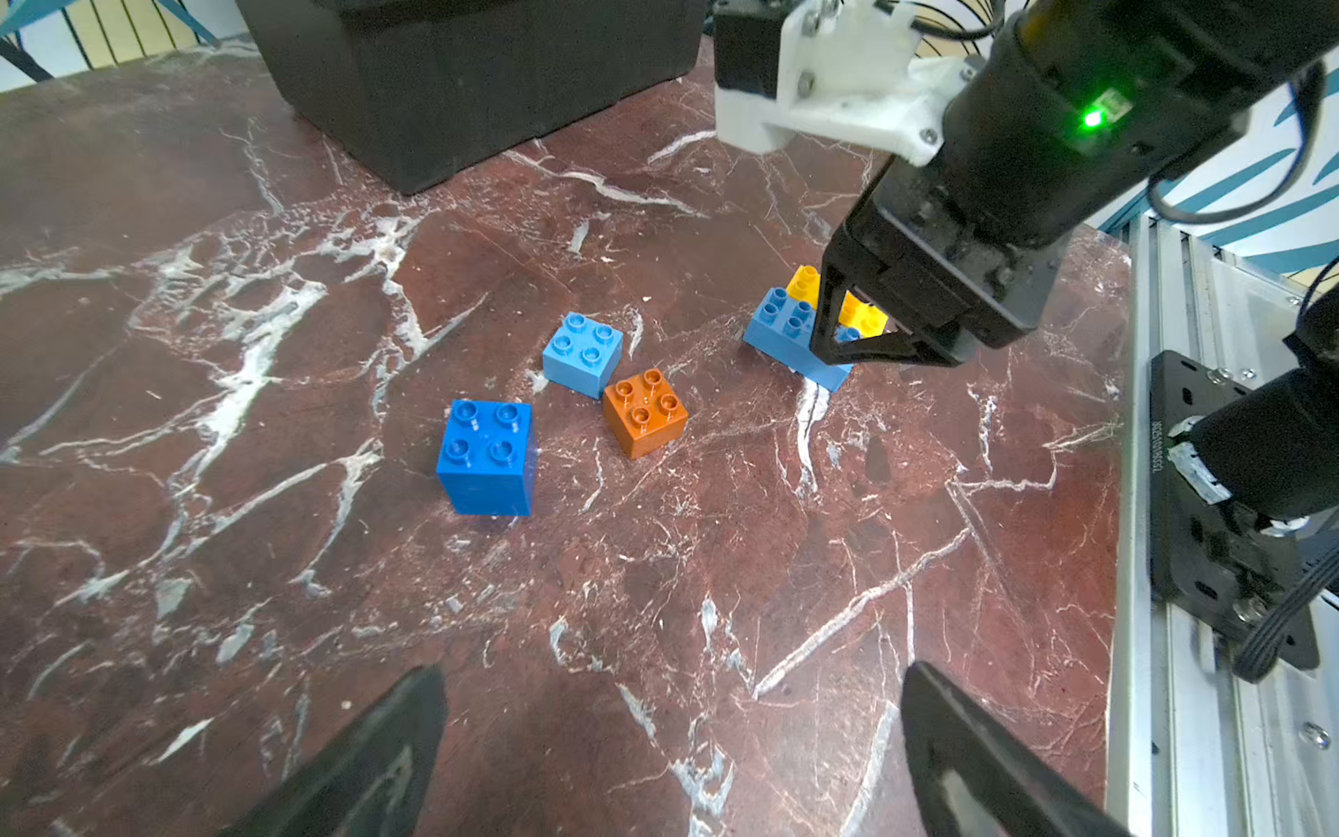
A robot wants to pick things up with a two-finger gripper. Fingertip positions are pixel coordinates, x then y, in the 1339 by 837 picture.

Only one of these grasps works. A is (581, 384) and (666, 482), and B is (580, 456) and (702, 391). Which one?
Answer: B

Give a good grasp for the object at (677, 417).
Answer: [[596, 439], [686, 399]]

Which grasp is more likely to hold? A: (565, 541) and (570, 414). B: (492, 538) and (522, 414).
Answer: B

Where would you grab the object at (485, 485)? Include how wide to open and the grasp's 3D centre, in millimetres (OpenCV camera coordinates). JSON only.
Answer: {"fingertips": [[432, 467], [556, 472]], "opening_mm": 53, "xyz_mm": [-77, 23, 209]}

